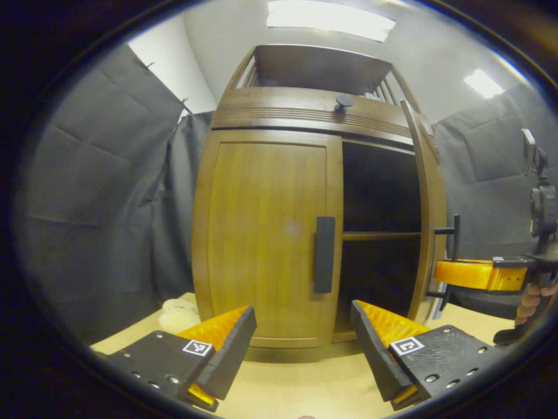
camera depth of the dark upright handle at pixel (x=324, y=254):
10.2 inches
depth at the shoe cabinet at pixel (x=297, y=105):
12.7 inches
the shelf at pixel (x=382, y=235) range from camera:
11.9 inches
